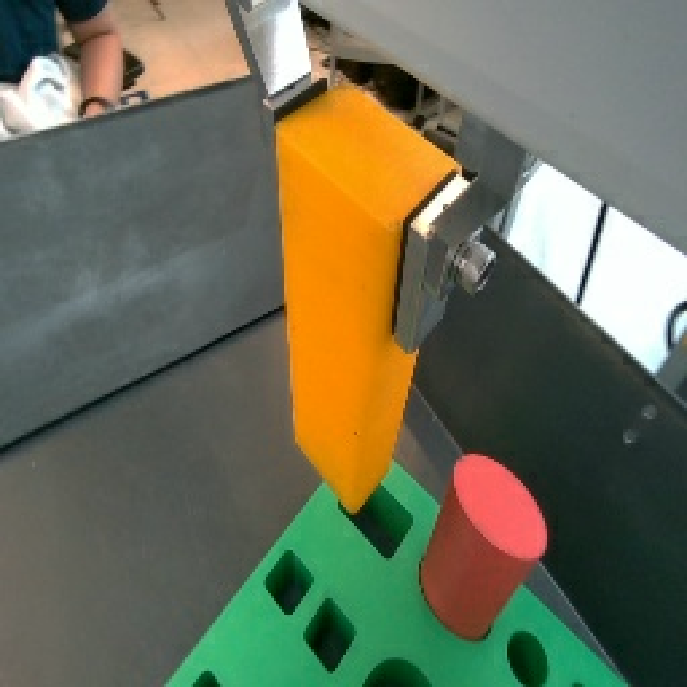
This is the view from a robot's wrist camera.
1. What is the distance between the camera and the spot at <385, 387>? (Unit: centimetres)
16.5 centimetres
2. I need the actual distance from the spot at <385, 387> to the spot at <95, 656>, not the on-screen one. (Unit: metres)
0.297 metres
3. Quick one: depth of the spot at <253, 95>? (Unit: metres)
0.501 metres
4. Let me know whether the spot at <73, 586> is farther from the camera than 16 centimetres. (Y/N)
Y
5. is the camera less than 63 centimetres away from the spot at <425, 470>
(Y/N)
Y
